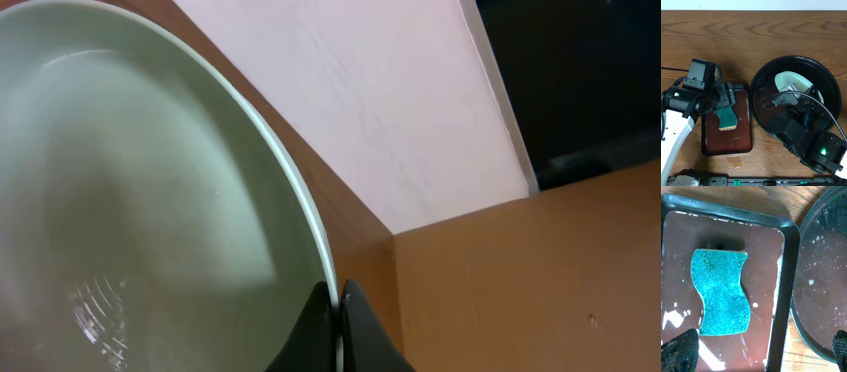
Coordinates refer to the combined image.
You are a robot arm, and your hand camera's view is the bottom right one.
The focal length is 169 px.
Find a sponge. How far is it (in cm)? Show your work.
Position in the image: (720, 291)
Opposite edges: (718, 250), (722, 335)
Size in pixels = sqrt((722 - 718)**2 + (335 - 250)**2) = 85 px
Actual size ~ 11.5 cm
Depth = focal length * actual size / size in pixels = 169 * 11.5 / 85 = 22.9 cm
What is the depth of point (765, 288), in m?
0.271
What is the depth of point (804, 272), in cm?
28.4
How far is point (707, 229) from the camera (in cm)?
23.2
